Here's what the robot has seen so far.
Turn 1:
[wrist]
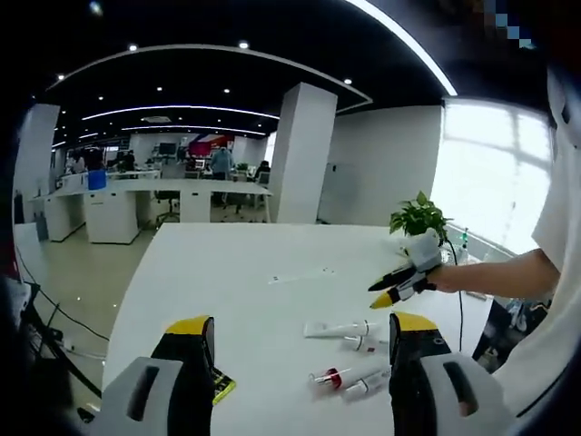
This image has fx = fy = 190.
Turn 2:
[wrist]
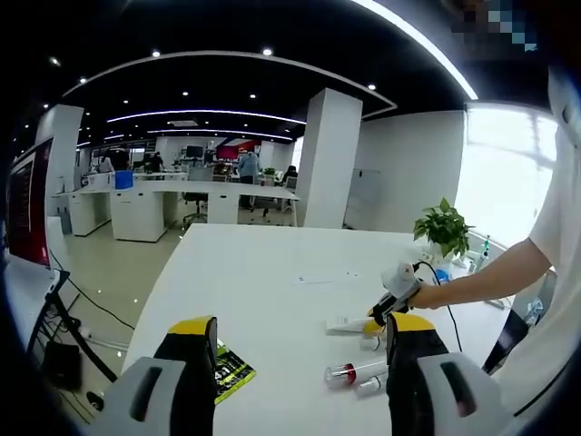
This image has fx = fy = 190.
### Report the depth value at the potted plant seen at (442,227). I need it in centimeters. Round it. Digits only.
82

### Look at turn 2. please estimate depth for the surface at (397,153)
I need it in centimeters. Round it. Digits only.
275

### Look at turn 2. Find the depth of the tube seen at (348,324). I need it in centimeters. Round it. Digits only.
43

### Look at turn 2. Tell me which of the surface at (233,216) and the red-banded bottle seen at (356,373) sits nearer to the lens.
red-banded bottle seen at (356,373)

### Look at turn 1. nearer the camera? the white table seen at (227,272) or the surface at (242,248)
white table seen at (227,272)

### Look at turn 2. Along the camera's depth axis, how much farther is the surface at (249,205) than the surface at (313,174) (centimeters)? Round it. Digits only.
75

